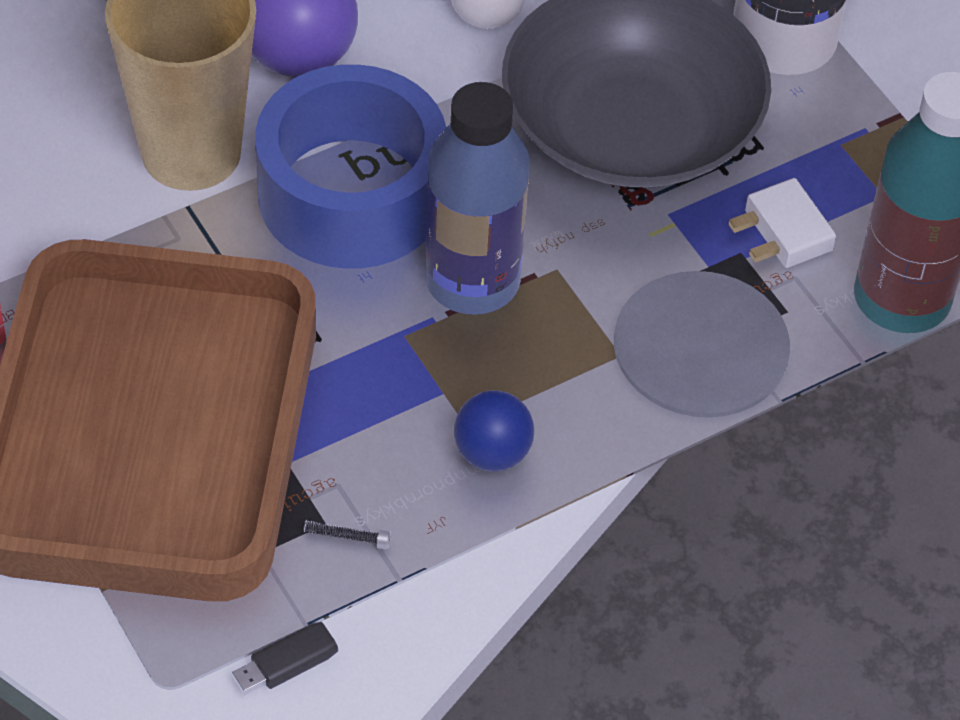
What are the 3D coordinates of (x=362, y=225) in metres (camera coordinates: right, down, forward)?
(-0.060, -0.069, 1.411)

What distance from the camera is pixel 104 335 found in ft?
4.609

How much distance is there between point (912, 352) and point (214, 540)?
131.5 cm

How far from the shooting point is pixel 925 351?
8.327 ft

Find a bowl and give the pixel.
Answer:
[637, 87]

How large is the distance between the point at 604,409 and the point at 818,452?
1103mm

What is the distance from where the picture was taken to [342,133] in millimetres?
1486

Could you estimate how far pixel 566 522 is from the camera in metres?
1.355

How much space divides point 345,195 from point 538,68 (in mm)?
159

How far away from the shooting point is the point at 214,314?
1415mm

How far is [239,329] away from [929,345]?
4.111ft

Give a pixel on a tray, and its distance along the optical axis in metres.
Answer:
(151, 418), 1.376 metres

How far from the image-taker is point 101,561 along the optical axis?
1300 mm

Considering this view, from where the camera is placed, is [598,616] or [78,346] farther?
[598,616]

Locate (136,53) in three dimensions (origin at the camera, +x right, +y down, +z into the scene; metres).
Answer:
(-0.172, -0.153, 1.379)

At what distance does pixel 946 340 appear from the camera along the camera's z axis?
8.354 feet

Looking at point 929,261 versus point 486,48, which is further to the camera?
point 486,48

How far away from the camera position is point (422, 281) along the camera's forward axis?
1.436 m
